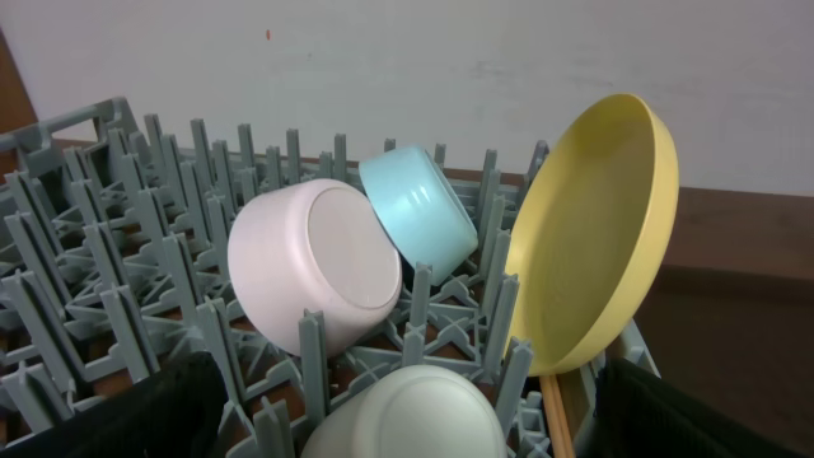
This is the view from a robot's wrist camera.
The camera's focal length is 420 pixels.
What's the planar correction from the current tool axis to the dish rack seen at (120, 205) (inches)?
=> left by 11.7 in, down by 3.6 in
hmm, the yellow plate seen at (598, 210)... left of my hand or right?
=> right
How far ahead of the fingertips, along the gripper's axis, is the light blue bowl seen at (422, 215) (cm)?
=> 18.7 cm
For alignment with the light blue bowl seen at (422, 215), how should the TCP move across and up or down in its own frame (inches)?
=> right by 0.4 in, down by 1.7 in
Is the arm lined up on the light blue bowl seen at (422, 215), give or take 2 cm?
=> nope
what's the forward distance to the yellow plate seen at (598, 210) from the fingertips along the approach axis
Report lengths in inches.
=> 6.8 in
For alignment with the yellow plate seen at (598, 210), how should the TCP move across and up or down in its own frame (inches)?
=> right by 4.8 in, down by 1.3 in
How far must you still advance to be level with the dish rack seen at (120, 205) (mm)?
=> 317 mm
